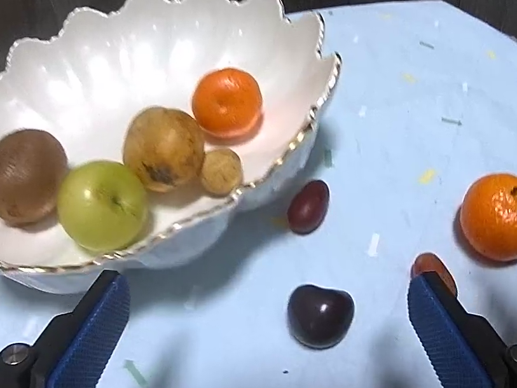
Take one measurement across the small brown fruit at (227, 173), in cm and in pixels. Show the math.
Real span: about 2.3 cm
Opposite edges: (201, 173), (243, 173)
Span in pixels = 243 - 201 = 42 px
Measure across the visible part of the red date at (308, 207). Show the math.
Real span: about 3.2 cm
Opposite edges: (296, 233), (321, 180)
Span in pixels = sqrt((321 - 296)^2 + (233 - 180)^2) = 59 px
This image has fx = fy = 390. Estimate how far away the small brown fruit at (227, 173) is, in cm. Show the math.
Depth = focal length * real span / span in pixels = 390 * 2.3 / 42 = 21.4 cm
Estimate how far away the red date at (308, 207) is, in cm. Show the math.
Depth = focal length * real span / span in pixels = 390 * 3.2 / 59 = 21.2 cm
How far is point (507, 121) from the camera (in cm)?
24.8
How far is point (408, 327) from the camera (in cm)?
16.0
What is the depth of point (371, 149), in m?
0.245
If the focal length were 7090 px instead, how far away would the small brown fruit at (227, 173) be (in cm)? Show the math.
Depth = focal length * real span / span in pixels = 7090 * 2.3 / 42 = 388.3 cm
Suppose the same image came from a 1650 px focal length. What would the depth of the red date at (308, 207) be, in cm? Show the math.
Depth = focal length * real span / span in pixels = 1650 * 3.2 / 59 = 89.5 cm
